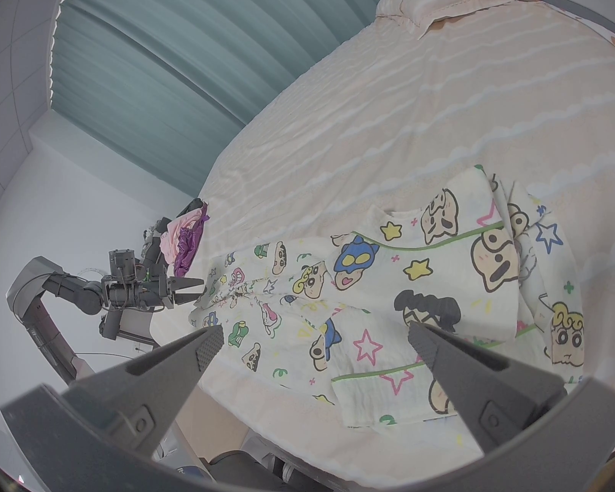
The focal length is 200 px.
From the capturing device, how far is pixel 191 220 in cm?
82.8

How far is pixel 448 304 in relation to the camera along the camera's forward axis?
4.41 inches

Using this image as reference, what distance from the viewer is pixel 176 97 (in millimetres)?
1231

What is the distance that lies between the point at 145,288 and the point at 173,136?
2.031 metres

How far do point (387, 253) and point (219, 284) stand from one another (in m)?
0.383

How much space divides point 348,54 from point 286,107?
1.124 feet

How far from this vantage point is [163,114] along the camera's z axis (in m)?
1.370

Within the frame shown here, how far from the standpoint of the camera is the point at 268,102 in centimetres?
133.1

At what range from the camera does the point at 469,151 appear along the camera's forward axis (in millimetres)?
157

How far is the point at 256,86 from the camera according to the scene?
3.972ft

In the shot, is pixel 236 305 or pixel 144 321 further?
pixel 144 321

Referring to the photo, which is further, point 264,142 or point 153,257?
point 153,257

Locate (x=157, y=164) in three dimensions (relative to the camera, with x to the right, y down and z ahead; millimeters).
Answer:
(-1876, -979, 1956)

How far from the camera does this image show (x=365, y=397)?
12.1 cm

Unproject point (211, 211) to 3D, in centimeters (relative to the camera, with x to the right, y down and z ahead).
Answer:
(-41.4, -14.4, 78.6)

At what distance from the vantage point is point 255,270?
34.5 cm

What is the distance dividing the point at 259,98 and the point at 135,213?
2167mm

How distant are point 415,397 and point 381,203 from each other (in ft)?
0.626

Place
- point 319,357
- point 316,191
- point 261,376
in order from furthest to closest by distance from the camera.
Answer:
point 316,191 > point 261,376 > point 319,357

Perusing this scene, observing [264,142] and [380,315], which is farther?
[264,142]

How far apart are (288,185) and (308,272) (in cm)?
23.6

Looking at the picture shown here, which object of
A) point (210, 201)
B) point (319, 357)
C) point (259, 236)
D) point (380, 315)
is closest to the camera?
point (380, 315)

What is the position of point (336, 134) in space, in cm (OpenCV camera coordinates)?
(5.7, -21.5, 34.5)
